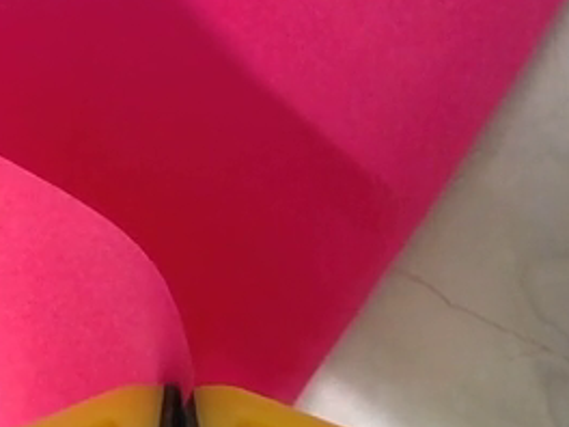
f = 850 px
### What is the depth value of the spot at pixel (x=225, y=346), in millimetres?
~117 millimetres

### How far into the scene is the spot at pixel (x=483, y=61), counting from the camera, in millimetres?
~95 millimetres

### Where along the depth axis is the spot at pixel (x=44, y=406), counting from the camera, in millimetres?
~133 millimetres

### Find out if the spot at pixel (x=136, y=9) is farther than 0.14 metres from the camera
no

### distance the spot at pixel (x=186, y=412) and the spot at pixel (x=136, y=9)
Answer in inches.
~2.1 inches

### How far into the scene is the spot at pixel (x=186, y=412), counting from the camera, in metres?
~0.086 metres

